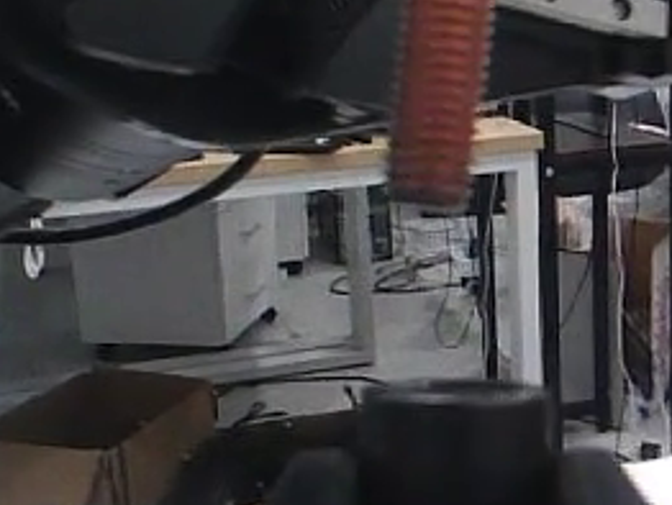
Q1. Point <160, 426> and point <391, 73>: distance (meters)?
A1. 1.908

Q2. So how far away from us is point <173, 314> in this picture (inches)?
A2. 118.1

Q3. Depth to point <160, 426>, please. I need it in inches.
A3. 80.2

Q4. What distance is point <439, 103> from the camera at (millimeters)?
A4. 116

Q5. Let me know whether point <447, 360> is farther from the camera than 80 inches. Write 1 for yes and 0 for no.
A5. 1

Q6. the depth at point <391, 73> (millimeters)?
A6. 174

